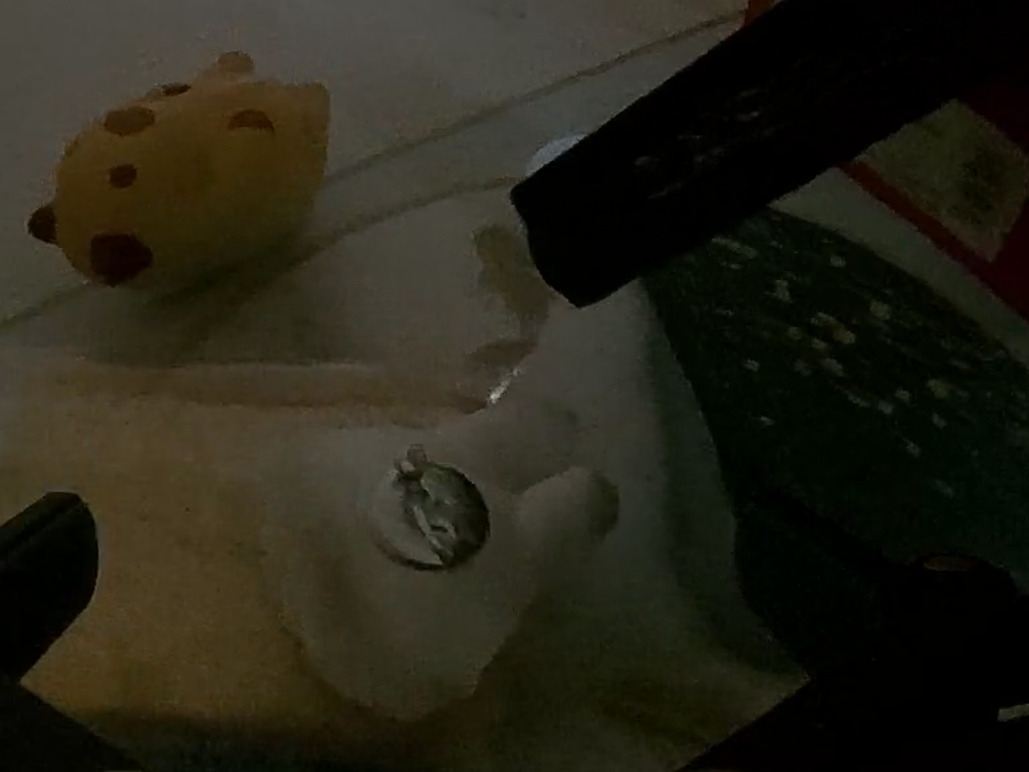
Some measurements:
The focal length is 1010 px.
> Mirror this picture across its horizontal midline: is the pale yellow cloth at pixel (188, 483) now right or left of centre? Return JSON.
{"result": "left"}
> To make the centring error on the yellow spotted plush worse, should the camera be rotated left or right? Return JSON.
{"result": "right"}
